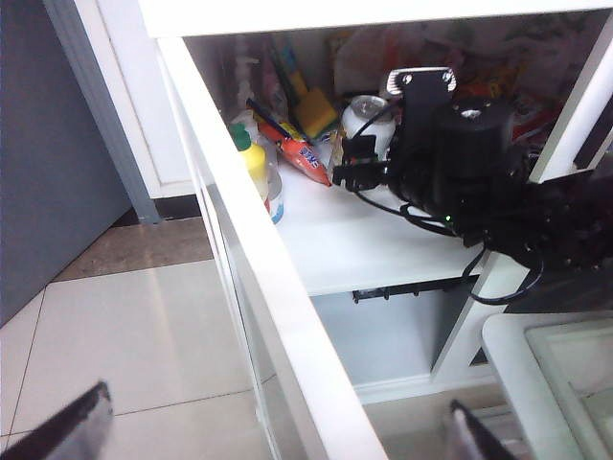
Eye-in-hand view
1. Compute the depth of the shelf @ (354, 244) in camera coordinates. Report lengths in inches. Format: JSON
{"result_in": 28.9}
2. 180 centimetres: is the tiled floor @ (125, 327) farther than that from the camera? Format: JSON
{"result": false}
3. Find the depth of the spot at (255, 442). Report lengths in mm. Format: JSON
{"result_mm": 1024}
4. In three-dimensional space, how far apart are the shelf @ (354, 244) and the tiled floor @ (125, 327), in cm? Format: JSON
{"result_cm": 83.0}
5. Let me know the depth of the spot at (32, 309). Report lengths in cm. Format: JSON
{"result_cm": 127.9}
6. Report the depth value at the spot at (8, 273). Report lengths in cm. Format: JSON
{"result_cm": 116.9}
